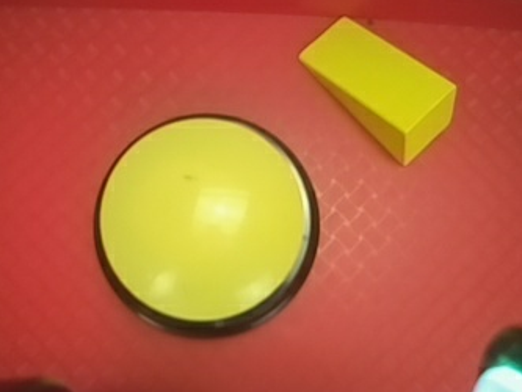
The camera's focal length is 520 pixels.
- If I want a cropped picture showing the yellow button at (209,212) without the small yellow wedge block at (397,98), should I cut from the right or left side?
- Right.
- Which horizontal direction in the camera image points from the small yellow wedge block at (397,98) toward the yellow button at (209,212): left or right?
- Left.
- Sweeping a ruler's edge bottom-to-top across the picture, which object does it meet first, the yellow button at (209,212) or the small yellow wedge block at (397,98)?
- The yellow button.
